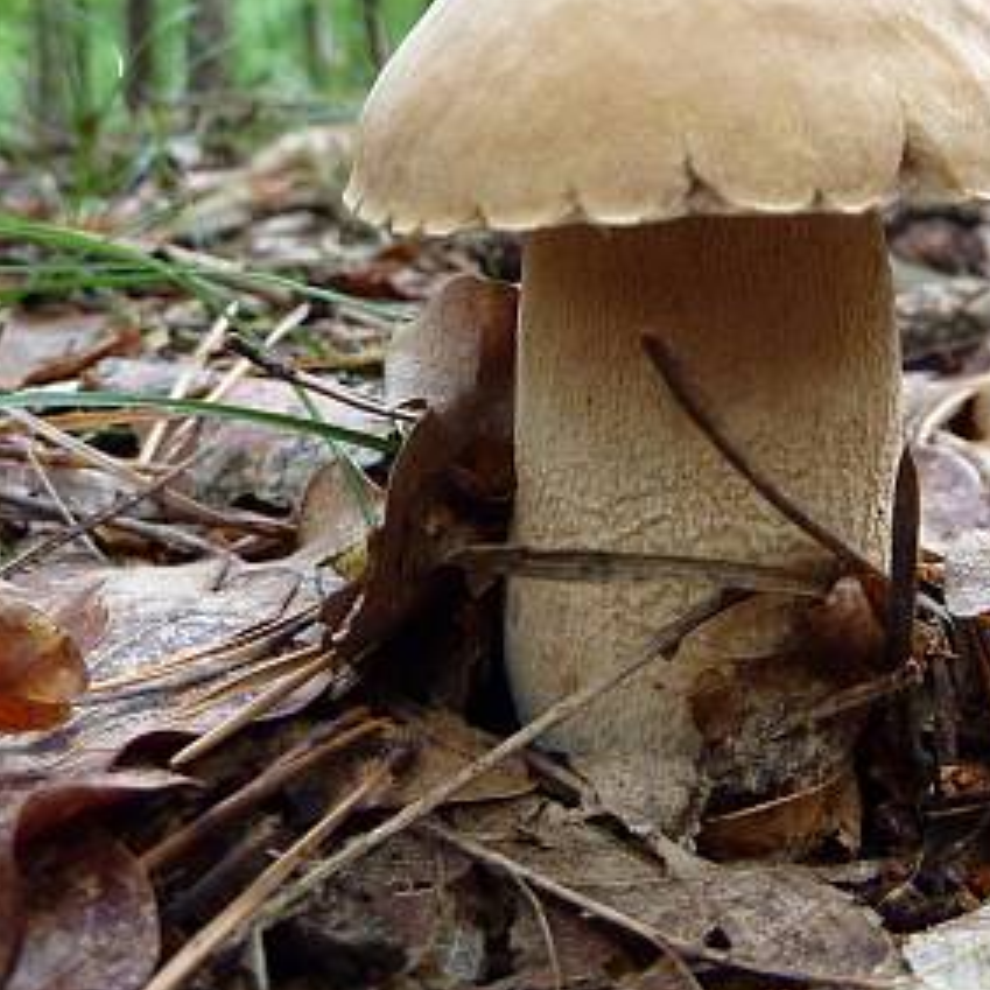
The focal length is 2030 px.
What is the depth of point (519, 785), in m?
0.280
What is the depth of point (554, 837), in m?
0.273
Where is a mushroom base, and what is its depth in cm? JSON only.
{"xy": [687, 501], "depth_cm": 29.0}
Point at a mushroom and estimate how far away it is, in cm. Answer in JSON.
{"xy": [725, 260], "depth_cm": 28.2}
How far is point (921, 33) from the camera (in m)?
0.257
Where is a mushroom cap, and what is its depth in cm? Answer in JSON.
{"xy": [725, 78], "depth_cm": 24.4}
